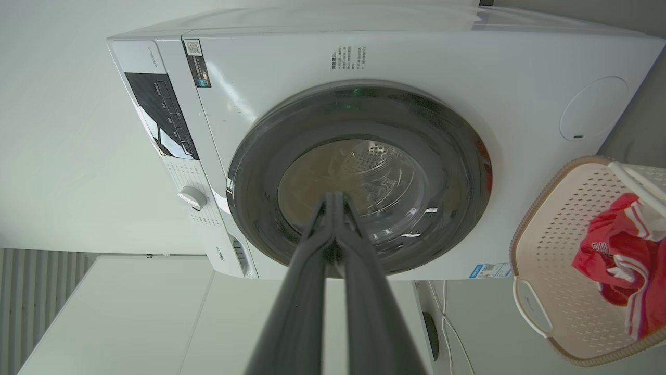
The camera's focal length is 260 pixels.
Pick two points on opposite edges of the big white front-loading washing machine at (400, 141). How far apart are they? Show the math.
True size ≈ 80.7 cm
Edge pixels: (152, 141), (602, 141)
Apparent size = 602 - 152 = 450 px
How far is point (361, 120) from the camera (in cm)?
38.5
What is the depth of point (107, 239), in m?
1.371
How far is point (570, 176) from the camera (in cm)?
40.6
